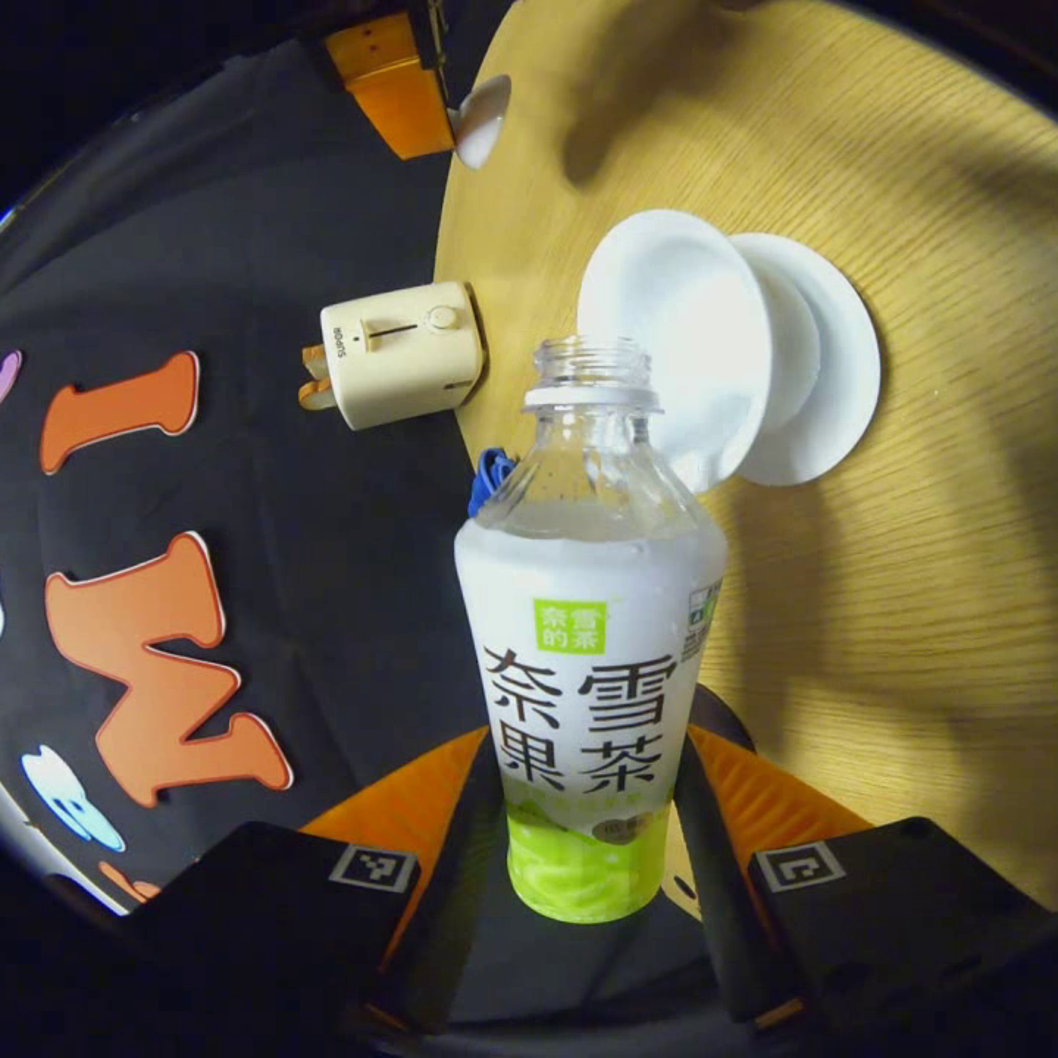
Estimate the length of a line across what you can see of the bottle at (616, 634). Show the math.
Real span: about 5.1 cm
Edges: (466, 604), (701, 652)
Span in the image = sqrt((701 - 466)^2 + (652 - 604)^2) = 240 px
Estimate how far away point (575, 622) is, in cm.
8.4
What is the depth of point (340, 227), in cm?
56.8
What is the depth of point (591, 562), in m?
0.083
